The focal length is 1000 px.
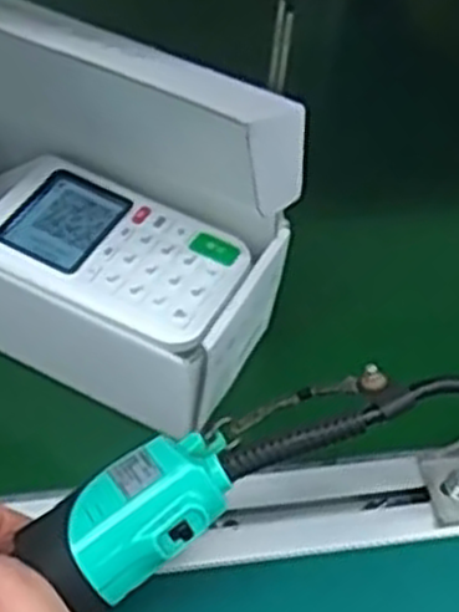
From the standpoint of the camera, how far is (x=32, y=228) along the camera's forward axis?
0.466 meters

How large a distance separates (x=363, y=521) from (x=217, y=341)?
0.358 ft

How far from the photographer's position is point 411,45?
1006mm

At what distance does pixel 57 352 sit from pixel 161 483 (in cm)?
11.8

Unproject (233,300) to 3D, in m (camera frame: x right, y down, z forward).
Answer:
(0.001, -0.002, 0.432)

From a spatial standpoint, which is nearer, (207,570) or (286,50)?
(207,570)

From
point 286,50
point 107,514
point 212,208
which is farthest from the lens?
point 286,50

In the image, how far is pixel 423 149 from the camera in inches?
45.27

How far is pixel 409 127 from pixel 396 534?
2.420ft

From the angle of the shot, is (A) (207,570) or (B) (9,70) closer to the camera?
(A) (207,570)

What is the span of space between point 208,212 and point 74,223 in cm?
6.5

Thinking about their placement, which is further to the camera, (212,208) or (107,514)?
(212,208)

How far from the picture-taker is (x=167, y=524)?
0.361 m

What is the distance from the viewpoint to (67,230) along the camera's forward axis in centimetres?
46.8

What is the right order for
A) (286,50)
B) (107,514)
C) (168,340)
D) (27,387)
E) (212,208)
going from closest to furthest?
(107,514) < (168,340) < (212,208) < (286,50) < (27,387)

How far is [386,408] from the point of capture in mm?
368

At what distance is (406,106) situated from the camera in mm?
1085

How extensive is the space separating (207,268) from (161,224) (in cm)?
3.3

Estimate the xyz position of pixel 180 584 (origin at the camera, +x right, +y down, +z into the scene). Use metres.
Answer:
(-0.021, 0.118, 0.426)

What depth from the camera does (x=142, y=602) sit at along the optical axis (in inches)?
16.50

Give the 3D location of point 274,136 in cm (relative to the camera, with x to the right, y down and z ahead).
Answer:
(1.6, -6.0, 35.3)

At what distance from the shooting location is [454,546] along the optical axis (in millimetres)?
446

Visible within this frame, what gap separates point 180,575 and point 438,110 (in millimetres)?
797
